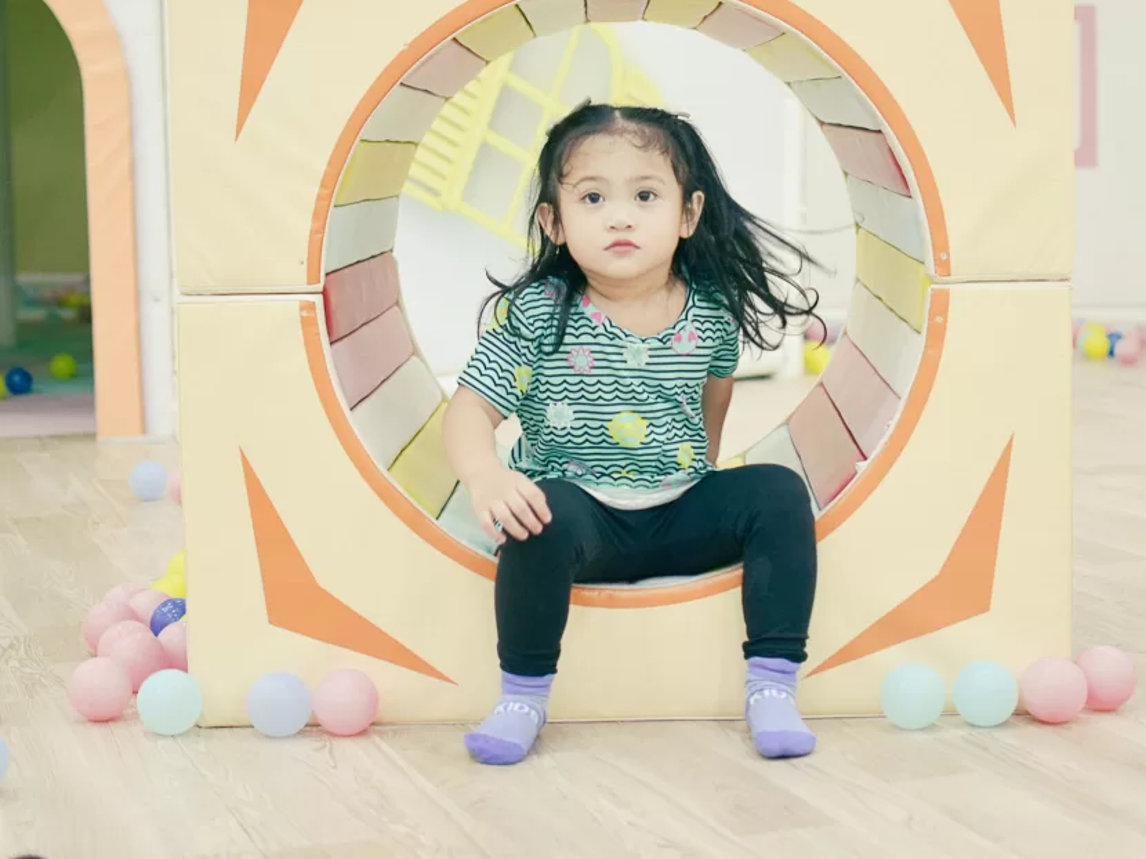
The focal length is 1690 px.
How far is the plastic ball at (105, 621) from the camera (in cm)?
211.7
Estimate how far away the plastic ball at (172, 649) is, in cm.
193.1
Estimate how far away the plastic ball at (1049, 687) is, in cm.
176.4
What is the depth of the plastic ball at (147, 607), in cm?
215.2
